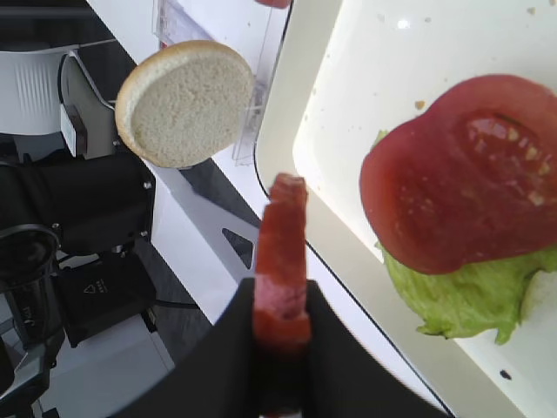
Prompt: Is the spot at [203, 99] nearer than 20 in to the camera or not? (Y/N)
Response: Y.

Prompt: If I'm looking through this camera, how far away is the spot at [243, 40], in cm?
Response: Estimated at 29.0 cm.

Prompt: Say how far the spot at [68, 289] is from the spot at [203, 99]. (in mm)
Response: Roughly 2747 mm.

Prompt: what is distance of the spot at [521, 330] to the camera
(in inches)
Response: Roughly 7.2 in from the viewpoint.

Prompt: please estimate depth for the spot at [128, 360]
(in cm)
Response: About 287.2 cm from the camera.

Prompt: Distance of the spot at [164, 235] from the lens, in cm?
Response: Roughly 44.7 cm.

